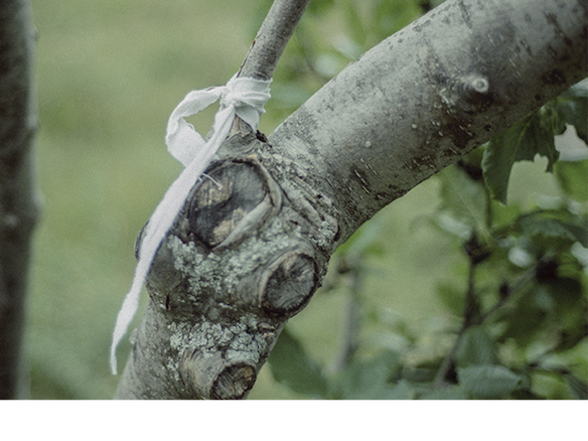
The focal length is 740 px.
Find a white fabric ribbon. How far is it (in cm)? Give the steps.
Pixel: (195, 165)
Edge pixels: (111, 369), (236, 77)
Apparent size = √((236 − 111)² + (369 − 77)²) = 318 px
True size ≈ 18.5 cm
Distance from the camera = focal length × true size ÷ apparent size = 740 × 18.5 ÷ 318 = 43.1 cm
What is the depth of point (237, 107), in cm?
43.2
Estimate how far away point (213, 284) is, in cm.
41.5
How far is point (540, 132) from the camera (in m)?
0.473
